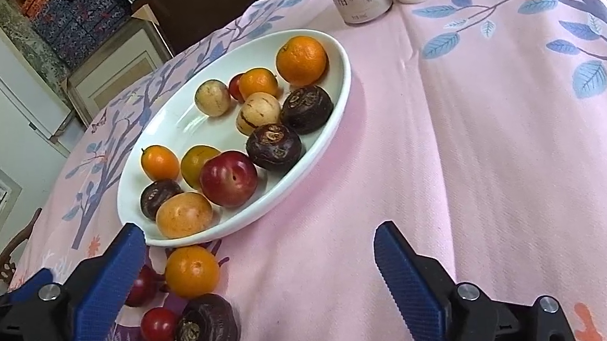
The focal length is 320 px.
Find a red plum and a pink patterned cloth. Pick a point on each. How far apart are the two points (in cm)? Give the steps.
Red plum: at (229, 177), depth ~ 21.5 cm
Pink patterned cloth: at (493, 149), depth ~ 14.9 cm
Gap in the image plane ~ 15.6 cm
Depth gap = 21.5 - 14.9 = 6.6 cm
Straight-line distance = sqrt(gap in the image plane**2 + depth gap**2) = sqrt(15.6**2 + 6.6**2) = 16.9 cm
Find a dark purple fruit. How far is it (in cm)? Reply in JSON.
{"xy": [206, 329], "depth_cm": 16.1}
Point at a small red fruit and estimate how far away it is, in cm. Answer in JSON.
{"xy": [158, 326], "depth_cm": 17.6}
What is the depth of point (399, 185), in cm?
17.9
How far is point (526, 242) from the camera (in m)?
0.107
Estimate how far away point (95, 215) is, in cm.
37.9
